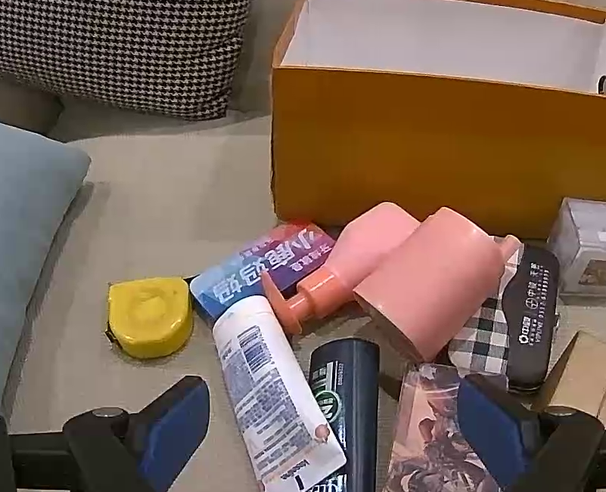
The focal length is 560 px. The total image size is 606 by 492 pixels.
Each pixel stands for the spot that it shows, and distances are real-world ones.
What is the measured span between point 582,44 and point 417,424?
40.0 cm

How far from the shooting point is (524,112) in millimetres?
317

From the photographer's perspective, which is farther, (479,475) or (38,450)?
(479,475)

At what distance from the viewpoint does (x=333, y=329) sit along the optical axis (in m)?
0.348

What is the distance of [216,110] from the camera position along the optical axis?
51.1 centimetres

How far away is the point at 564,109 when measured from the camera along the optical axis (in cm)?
31.2

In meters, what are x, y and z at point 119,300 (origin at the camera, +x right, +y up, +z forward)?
(-0.116, -0.034, 0.347)

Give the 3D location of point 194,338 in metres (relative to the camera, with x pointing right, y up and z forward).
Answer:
(-0.068, -0.058, 0.349)

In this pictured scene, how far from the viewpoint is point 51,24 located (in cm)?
43.5

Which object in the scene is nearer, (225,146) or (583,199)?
(583,199)

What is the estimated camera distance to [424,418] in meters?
0.285

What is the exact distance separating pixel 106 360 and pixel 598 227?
1.069ft

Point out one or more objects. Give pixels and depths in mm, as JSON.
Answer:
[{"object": "white tube", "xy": [271, 397], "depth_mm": 289}, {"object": "sofa", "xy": [149, 215], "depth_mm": 424}, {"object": "orange box", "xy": [483, 156], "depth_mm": 342}, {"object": "dark bottle", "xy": [343, 426], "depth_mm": 277}]

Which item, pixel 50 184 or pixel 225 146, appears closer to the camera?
pixel 50 184

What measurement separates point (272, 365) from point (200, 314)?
0.082m

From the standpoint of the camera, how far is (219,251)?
0.396 meters

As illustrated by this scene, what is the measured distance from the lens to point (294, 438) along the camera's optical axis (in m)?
0.274

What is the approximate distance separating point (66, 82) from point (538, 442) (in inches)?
19.64
